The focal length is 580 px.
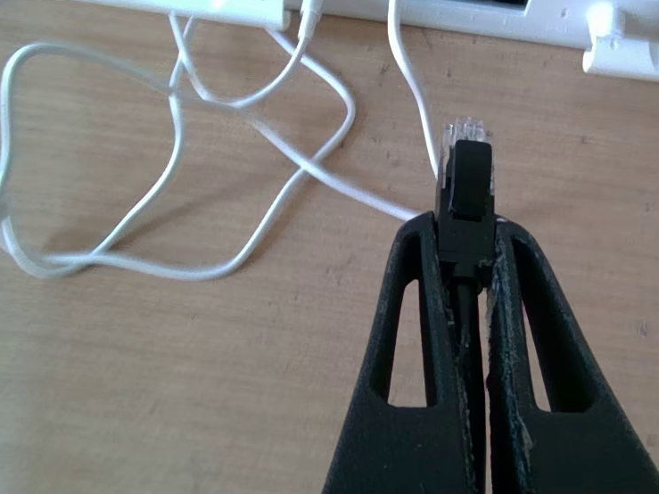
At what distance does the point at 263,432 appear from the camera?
0.208 metres

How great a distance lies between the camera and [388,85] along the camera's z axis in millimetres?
251

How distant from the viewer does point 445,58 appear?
0.252 meters

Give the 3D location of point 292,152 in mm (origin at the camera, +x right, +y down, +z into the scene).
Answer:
(-14, -38, 238)

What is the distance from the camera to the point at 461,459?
74 mm

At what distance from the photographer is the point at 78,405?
22.1cm

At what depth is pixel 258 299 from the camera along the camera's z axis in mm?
226

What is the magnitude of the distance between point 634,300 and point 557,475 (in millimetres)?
165

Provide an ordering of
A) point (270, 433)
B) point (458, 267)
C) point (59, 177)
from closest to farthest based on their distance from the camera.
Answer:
point (458, 267)
point (270, 433)
point (59, 177)

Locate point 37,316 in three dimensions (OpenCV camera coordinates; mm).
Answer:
(-110, 27, 236)

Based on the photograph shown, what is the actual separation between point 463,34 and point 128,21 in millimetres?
151

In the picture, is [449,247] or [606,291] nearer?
[449,247]

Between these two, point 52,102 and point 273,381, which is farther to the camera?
point 52,102

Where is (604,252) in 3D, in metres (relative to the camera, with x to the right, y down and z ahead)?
(0.109, 0.002, 0.216)

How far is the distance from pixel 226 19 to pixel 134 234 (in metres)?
0.096

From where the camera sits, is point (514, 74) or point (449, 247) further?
point (514, 74)

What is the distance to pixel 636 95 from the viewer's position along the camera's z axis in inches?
9.35

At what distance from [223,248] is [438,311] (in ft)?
0.492

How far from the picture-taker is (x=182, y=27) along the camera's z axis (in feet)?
0.890

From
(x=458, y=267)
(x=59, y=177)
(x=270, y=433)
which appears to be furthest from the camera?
(x=59, y=177)

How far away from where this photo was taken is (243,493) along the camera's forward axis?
201mm

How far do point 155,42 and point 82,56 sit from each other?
0.032m

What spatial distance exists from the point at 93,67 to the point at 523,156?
19.3 cm
